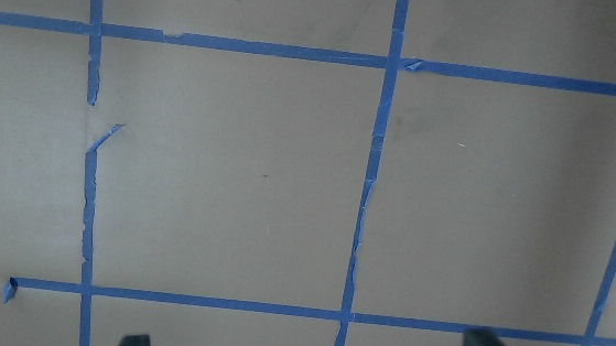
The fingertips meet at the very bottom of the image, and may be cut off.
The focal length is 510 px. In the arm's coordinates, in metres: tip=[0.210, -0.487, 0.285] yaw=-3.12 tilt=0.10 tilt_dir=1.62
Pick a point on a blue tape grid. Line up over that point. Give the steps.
Blue tape grid: pixel (98, 30)
Spot straight below the gripper: (280, 159)
Offset right in the picture ≈ -0.145 m
Offset up in the picture ≈ 0.111 m
Picture right, in the arm's axes = (cos(yaw), sin(yaw)) = (cos(-3.12), sin(-3.12)) = (-1.000, -0.022)
Picture up, in the arm's axes = (-sin(yaw), cos(yaw)) = (0.022, -1.000)
Move = offset right × picture right + offset up × picture up = -0.145 × (-1.000, -0.022) + 0.111 × (0.022, -1.000) = (0.147, -0.108) m
New position = tip + move = (0.210, -0.487) + (0.147, -0.108) = (0.357, -0.595) m
Distance to move = √(0.147² + (-0.108)²) = 0.182 m
Lined up already (within 0.02 m)? 0.182 ≥ 0.02, so no
